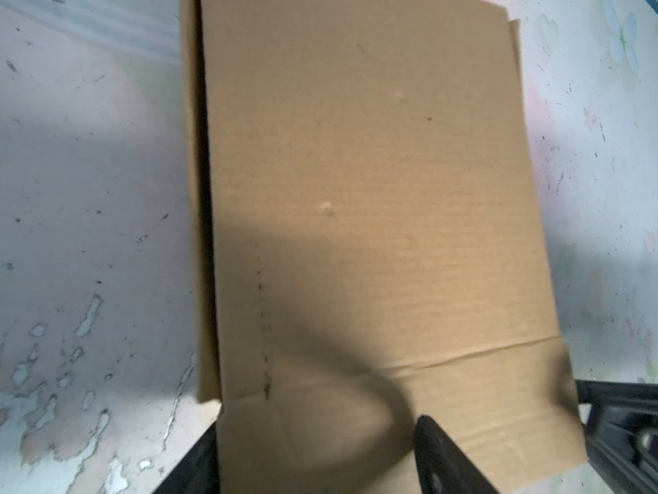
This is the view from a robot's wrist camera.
(1) If you stretched a string from the surface at (281, 222) straight to the surface at (27, 329), how long would it be?
Solution: They're about 4.4 in apart.
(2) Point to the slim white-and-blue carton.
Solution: No slim white-and-blue carton in view, so I can't say.
(3) Who is nearer to the camera, the surface at (251, 339) or the box seen at (363, 192)?
Solution: The surface at (251, 339) is in front.
